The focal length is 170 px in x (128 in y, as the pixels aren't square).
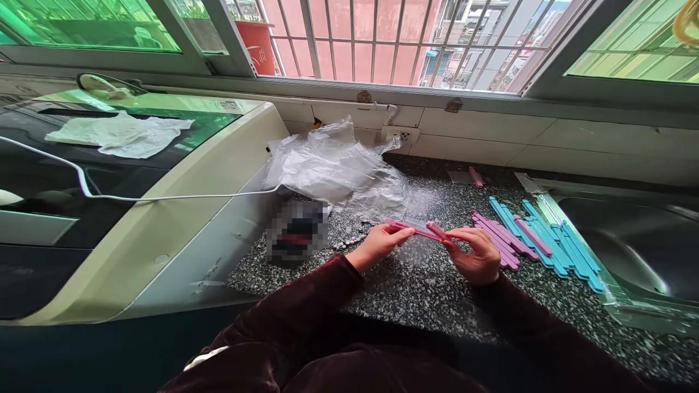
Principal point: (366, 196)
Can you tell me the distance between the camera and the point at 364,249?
28.4 centimetres

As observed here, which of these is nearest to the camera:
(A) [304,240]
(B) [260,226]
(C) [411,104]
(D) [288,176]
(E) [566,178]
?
(A) [304,240]

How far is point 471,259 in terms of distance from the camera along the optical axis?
25.7 centimetres

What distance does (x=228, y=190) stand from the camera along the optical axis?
13.56 inches

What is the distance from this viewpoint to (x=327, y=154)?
0.453 m

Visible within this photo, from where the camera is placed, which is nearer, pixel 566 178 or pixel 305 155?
pixel 305 155

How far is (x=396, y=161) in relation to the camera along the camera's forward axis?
0.600 metres

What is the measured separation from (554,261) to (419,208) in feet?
0.960

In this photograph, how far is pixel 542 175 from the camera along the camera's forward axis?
1.858 feet

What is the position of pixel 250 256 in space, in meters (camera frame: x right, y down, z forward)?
(-0.232, 0.161, 0.346)

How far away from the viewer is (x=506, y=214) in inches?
16.72

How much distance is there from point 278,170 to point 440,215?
418 mm

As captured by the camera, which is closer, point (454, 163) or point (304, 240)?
point (304, 240)

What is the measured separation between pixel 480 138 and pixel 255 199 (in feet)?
2.160

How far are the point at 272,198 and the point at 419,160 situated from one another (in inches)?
19.30

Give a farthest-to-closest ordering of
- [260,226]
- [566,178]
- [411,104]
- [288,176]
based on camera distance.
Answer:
[566,178]
[411,104]
[260,226]
[288,176]

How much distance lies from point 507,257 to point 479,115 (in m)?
0.473

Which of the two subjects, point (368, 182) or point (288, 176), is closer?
point (288, 176)

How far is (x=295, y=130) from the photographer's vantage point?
0.590 m

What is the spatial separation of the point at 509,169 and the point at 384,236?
60.8 centimetres

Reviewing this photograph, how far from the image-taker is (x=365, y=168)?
46.2 centimetres

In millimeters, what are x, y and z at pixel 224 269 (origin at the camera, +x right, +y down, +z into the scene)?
(-298, 205, 363)

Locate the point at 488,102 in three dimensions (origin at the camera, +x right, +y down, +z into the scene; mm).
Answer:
(311, -317, 435)
